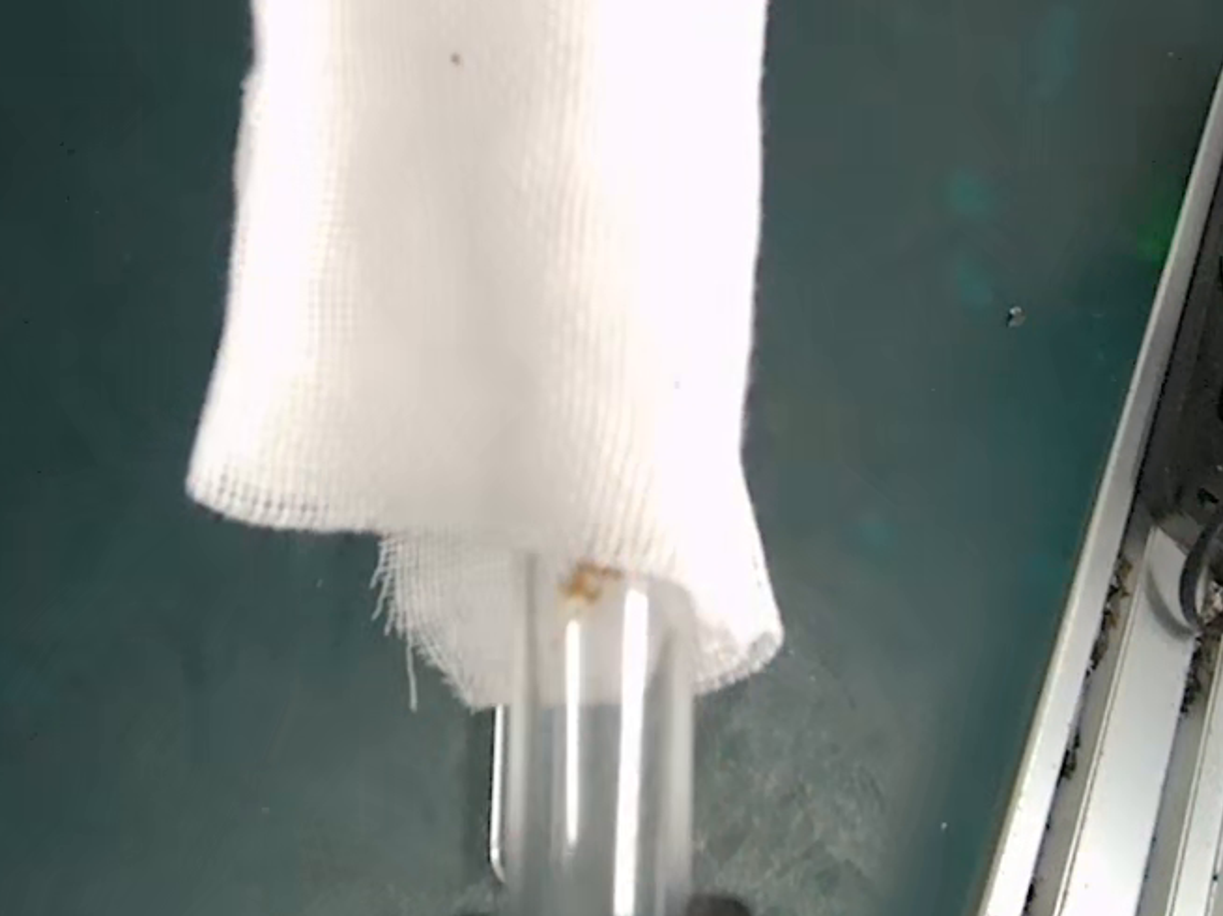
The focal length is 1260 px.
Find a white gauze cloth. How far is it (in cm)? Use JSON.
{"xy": [530, 294], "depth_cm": 9.1}
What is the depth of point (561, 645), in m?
0.090
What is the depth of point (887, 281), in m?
0.356
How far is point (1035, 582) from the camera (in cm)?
33.5
